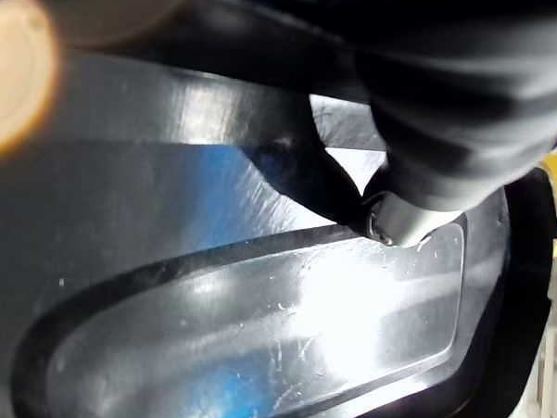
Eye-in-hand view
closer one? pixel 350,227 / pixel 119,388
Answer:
pixel 119,388
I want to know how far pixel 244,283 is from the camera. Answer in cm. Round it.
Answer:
9 cm
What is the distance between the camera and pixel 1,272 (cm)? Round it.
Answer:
7 cm
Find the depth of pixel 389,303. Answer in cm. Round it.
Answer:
12 cm
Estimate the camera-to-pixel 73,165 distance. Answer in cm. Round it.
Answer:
7 cm
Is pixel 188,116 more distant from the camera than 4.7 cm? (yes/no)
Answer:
yes
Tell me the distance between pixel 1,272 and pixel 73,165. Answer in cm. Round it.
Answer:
3 cm
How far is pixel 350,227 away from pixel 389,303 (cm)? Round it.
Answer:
4 cm
